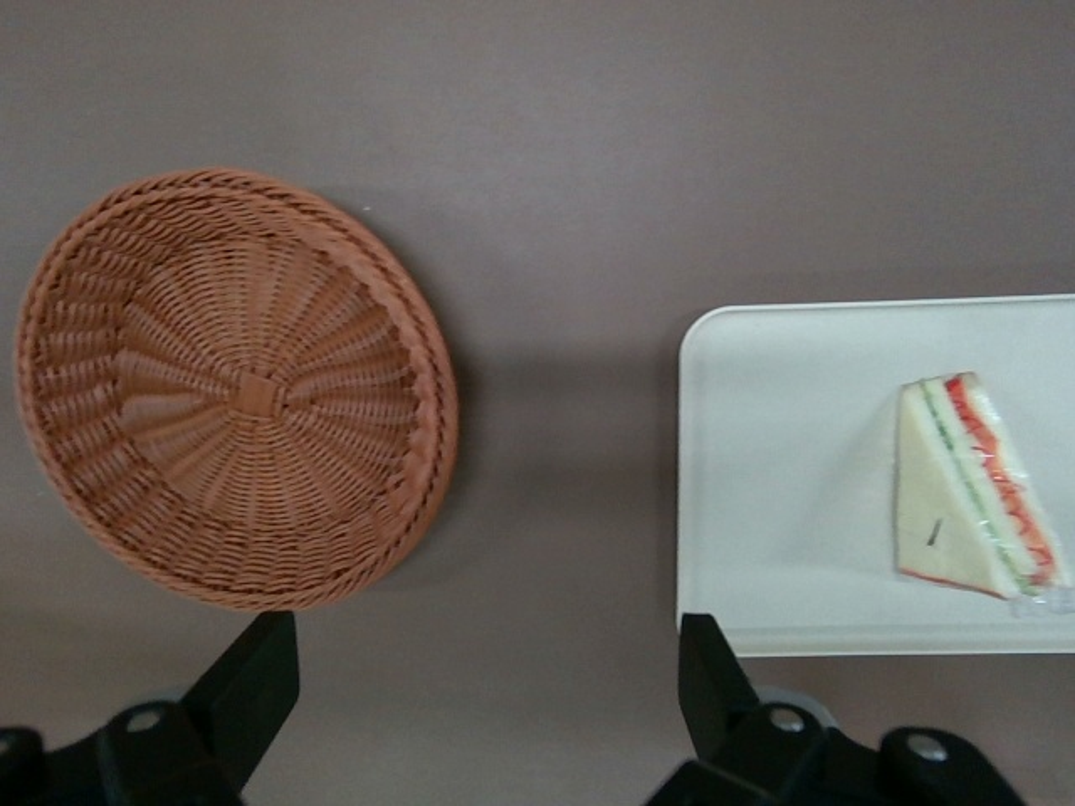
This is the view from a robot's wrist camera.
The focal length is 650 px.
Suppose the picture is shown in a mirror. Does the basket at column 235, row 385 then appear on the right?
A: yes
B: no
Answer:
A
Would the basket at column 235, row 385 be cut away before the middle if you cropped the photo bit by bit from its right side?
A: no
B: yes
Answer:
A
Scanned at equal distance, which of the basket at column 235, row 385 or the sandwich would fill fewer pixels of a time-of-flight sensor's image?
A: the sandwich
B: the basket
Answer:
A
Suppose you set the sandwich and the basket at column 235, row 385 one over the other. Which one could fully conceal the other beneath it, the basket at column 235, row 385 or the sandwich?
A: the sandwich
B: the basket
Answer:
B
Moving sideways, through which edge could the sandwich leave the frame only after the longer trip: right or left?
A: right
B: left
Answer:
B
